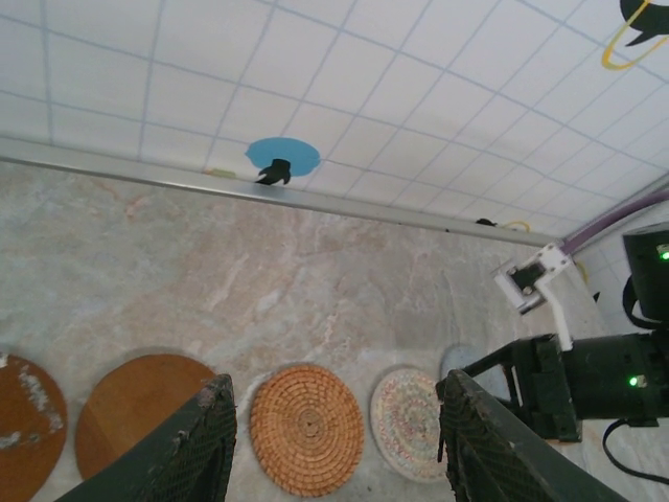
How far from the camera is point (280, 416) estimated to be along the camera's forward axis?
0.35 metres

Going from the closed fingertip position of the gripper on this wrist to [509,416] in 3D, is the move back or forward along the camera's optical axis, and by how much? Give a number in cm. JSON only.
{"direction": "back", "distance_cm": 2.5}

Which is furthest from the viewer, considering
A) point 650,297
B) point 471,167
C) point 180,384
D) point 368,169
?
point 471,167

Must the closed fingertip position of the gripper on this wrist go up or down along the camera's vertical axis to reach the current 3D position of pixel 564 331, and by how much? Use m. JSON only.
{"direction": "down", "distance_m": 0.023}

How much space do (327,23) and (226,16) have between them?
86 mm

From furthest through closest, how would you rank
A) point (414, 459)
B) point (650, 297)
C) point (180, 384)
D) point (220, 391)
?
point (414, 459) > point (180, 384) > point (650, 297) > point (220, 391)

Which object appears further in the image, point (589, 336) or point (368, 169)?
point (589, 336)

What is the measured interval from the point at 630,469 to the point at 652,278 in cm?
41.8

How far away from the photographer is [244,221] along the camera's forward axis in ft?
1.46

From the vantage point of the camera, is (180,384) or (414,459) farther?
(414,459)

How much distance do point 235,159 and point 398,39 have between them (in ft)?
0.71

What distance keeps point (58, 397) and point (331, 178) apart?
37.3 cm

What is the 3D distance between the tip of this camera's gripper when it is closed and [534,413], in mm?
240

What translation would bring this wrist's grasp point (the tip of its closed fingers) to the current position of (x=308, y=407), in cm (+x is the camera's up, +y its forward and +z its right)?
(-10.3, 26.6, -2.3)

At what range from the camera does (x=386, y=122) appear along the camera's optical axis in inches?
18.45

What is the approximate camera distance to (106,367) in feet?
1.01

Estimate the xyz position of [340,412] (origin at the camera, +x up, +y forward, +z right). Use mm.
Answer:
(-146, 374, 6)

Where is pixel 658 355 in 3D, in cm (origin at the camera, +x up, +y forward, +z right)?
(-6.6, 26.3, 21.1)

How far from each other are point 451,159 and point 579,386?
34.5 centimetres

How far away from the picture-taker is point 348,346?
421mm

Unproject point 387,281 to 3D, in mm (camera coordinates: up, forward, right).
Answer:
(-35, 496, 65)

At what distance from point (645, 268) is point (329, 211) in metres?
0.35

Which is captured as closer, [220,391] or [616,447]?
[220,391]

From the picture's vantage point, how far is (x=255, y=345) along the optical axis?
37.5cm

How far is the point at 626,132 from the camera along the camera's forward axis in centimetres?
56.6

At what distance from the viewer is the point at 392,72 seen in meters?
0.41

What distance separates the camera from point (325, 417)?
364 mm
